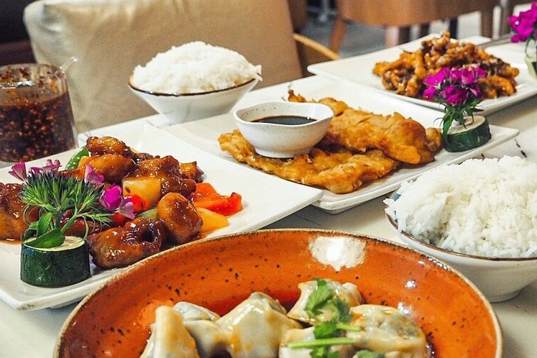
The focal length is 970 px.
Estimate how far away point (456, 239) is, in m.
0.535
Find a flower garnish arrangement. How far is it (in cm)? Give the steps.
Pixel: (63, 218)
Edges: (43, 285), (88, 165)
Span in the image = sqrt((88 - 43)^2 + (285 - 165)^2) = 128 px
Real span: about 7.3 cm
Depth = focal length * real span / span in the image = 970 * 7.3 / 128 = 55.3 cm
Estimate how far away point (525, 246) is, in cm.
52.7
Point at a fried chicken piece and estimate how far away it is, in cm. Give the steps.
Pixel: (315, 164)
Edges: (221, 149), (394, 169)
Span in the image = sqrt((394 - 221)^2 + (169 - 149)^2) = 174 px
Real span: about 12.3 cm
Depth = focal length * real span / span in the image = 970 * 12.3 / 174 = 68.6 cm
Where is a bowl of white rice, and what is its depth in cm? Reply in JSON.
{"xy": [493, 221], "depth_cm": 54.0}
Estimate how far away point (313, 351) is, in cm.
46.0
